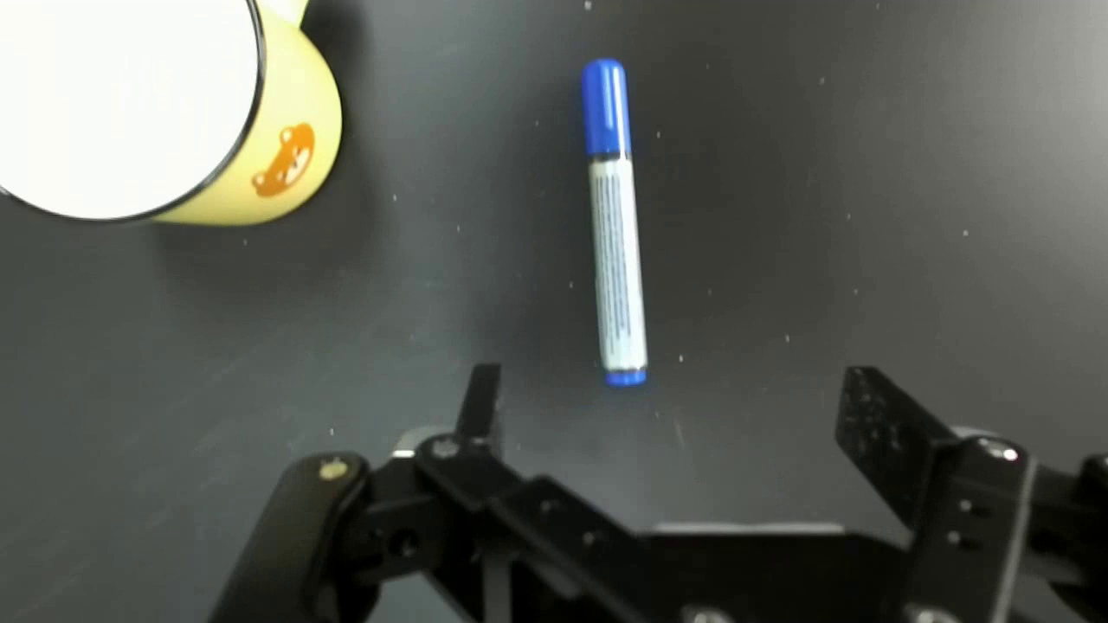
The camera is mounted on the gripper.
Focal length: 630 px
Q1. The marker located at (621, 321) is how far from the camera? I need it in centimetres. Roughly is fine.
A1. Depth: 25 cm.

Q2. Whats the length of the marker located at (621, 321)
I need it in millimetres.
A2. About 130 mm.

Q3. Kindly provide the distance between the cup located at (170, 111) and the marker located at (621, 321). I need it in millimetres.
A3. I'd say 165 mm.

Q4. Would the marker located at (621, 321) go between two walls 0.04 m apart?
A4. yes

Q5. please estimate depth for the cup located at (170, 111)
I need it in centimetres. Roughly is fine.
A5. Maybe 17 cm.

